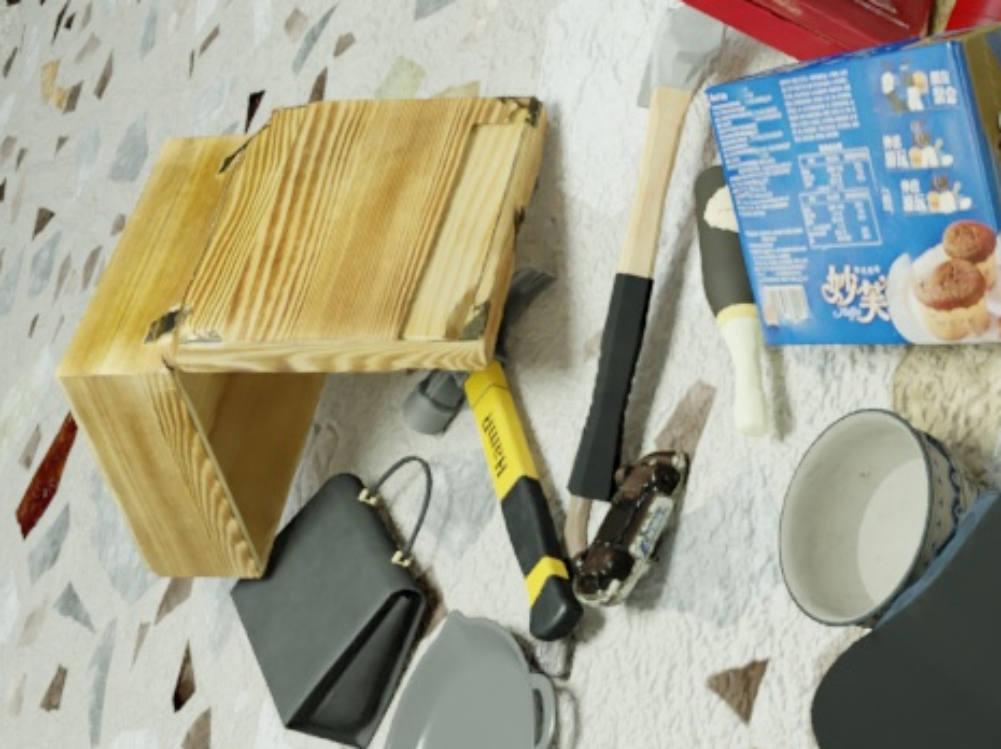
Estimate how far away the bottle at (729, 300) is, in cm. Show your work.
Edges: (701, 171), (763, 438)
Physical size ≈ 16.9 cm
Size in the image = √((763 - 701)² + (438 - 171)²) = 274 px
Focal length ≈ 1980 px
Depth = focal length · physical size / size in the image = 1980 · 16.9 / 274 = 122.1 cm
